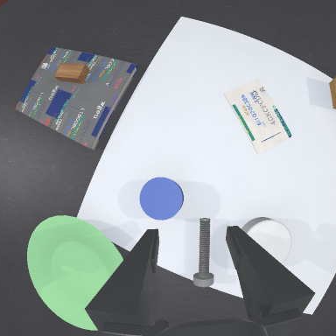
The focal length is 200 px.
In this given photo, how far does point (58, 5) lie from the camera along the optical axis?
11.97 inches

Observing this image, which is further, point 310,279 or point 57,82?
point 57,82

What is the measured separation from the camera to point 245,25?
240mm

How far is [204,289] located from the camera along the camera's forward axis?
0.21 metres

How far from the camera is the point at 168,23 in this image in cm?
25.5

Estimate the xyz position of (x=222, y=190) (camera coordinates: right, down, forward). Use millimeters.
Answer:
(61, 26, 218)

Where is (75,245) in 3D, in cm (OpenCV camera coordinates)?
(-12.0, 9.9, 22.9)

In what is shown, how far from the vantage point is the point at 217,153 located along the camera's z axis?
224 mm

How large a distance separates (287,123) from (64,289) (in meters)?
0.37

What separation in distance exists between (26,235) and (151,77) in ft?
0.96

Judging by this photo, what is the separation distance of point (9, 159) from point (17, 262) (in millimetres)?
171

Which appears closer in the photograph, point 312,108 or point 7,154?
point 312,108

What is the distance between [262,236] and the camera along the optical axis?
0.18 metres

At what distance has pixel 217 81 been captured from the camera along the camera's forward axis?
9.21 inches

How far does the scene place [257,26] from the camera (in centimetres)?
23.8

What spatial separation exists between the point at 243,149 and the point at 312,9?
0.34m
